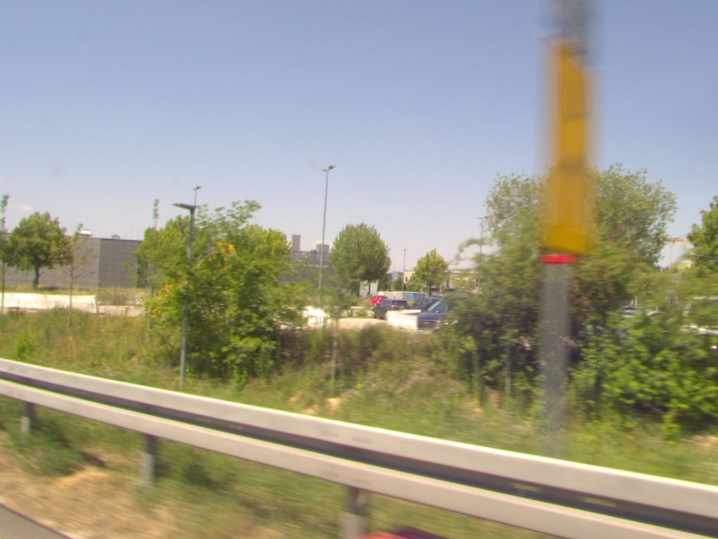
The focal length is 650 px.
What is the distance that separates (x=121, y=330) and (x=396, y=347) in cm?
1091

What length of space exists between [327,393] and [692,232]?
32.5 m

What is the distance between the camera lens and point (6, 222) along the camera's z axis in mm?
27337

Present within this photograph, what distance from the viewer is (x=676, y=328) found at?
11985mm

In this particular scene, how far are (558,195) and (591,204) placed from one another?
0.40 meters

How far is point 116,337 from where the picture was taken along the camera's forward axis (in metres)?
23.3

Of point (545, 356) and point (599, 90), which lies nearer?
point (599, 90)

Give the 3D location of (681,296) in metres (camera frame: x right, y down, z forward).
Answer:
(6.49, 0.52, 12.34)

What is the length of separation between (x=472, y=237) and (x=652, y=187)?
1757 centimetres

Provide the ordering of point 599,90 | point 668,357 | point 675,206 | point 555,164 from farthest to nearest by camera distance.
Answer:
point 675,206
point 668,357
point 599,90
point 555,164

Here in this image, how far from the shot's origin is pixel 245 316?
19294 mm

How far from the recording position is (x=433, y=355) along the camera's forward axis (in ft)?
55.1

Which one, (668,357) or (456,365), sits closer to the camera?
(668,357)

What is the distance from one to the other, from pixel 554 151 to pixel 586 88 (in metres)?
0.63

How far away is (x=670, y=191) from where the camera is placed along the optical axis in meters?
29.0

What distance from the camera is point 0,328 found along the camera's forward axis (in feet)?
87.2

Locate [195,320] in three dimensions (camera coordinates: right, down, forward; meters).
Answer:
(-4.44, 1.37, 18.89)

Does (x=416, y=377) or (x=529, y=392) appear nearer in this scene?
(x=529, y=392)

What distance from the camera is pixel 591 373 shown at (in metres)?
13.7

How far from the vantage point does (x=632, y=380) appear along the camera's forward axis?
41.6 ft

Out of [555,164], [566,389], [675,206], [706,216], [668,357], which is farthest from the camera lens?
[706,216]

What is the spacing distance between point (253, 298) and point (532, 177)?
55.3ft

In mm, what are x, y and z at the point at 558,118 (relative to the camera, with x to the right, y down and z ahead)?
(804, -589, 2536)
